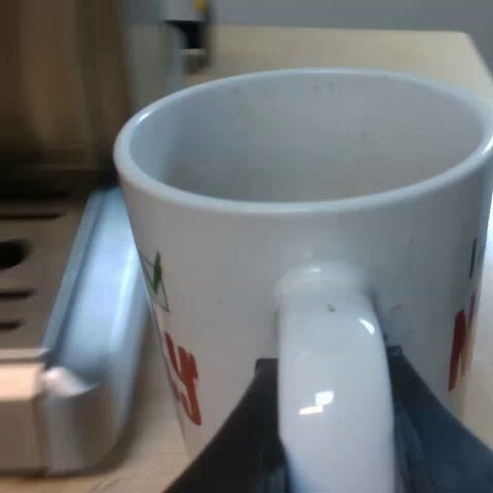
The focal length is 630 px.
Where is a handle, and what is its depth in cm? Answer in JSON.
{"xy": [335, 385], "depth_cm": 9.0}
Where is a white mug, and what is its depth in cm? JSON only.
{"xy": [307, 262], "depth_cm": 12.0}
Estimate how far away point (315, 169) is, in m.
0.190
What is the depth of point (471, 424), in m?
0.298
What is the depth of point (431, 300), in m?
0.140
